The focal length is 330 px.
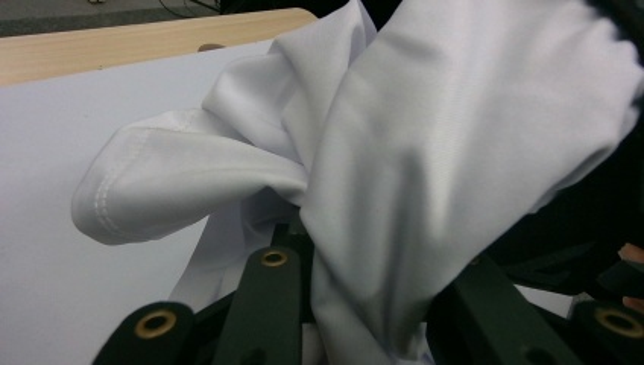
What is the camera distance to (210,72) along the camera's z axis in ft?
1.304

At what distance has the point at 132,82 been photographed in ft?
1.133

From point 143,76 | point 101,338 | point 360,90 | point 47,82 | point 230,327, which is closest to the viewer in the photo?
point 230,327

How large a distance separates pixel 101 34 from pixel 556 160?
50.2cm

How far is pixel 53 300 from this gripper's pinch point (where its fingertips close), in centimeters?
21.7

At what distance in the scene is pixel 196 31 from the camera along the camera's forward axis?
1.555 feet

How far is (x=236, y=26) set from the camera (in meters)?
0.517

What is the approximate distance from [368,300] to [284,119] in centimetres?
5.5

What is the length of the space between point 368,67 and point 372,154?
2.1cm

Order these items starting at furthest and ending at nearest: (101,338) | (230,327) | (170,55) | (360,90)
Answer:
(170,55)
(101,338)
(360,90)
(230,327)

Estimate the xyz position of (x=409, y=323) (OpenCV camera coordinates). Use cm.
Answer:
(1.9, 3.1, 7.3)

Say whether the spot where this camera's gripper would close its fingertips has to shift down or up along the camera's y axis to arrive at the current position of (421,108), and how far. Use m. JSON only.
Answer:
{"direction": "up", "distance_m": 0.023}

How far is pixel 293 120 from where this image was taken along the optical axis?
94mm

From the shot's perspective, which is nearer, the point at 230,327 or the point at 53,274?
the point at 230,327

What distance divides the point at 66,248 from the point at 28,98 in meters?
0.160

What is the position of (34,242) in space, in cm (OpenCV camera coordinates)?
(-19.9, 4.1, 22.6)

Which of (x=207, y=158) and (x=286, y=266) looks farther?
(x=207, y=158)

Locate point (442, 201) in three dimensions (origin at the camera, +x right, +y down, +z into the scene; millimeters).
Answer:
(24, 4, 66)

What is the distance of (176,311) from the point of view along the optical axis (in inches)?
2.41

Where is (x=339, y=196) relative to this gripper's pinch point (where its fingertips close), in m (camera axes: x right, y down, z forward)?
(-0.006, -0.004, -0.037)

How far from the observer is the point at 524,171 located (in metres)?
0.064

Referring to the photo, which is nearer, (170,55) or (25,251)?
(25,251)

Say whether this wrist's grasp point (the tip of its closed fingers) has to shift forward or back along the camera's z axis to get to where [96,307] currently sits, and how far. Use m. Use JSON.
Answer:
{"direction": "forward", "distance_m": 0.102}

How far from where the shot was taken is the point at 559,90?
0.067 metres

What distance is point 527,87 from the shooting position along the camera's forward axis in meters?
0.068

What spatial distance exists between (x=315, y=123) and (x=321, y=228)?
3.0 cm

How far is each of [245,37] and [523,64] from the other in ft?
1.658
